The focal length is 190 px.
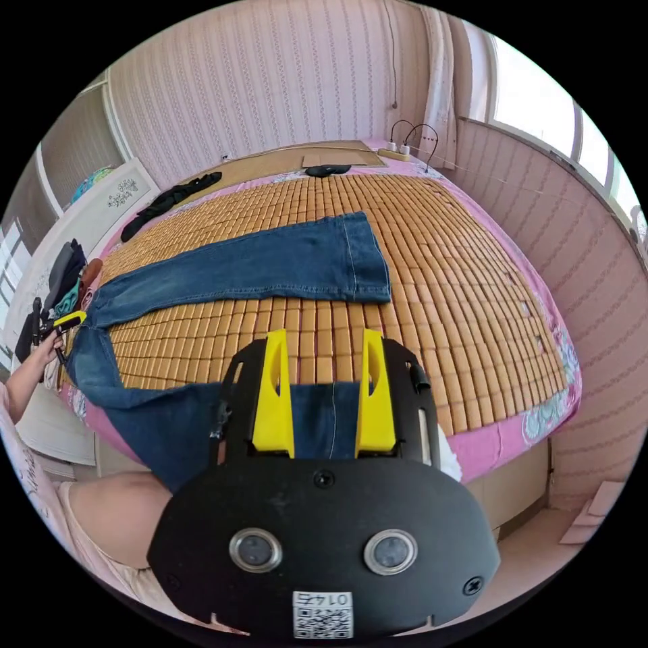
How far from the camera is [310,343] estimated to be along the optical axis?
0.874ft

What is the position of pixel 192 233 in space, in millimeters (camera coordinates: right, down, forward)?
(-446, -324, 494)

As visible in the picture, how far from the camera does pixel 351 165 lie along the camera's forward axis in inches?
26.05

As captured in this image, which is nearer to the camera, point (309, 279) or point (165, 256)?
point (309, 279)

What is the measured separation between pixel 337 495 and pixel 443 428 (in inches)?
8.74

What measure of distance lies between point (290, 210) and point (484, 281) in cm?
50.9

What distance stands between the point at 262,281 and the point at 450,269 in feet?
1.187

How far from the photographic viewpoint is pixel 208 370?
26.2cm

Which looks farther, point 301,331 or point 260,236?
point 260,236

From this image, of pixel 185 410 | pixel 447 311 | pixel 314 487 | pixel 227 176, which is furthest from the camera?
pixel 227 176

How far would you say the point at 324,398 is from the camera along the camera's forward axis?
0.222 meters

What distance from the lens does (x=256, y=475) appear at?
4.3 centimetres

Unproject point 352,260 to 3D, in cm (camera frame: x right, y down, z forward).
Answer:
(4.9, -12.2, 31.7)

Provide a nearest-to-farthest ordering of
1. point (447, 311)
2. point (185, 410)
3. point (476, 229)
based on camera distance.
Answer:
point (185, 410)
point (447, 311)
point (476, 229)

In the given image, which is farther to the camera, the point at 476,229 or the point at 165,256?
the point at 165,256

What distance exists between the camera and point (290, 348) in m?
0.266

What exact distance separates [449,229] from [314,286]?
0.385 m

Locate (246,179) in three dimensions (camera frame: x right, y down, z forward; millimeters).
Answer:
(-387, -739, 707)

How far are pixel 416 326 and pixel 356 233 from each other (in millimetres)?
229

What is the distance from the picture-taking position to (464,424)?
186 millimetres

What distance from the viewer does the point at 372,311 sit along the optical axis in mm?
279

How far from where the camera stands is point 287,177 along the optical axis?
0.631 m

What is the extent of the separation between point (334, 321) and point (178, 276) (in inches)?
16.33
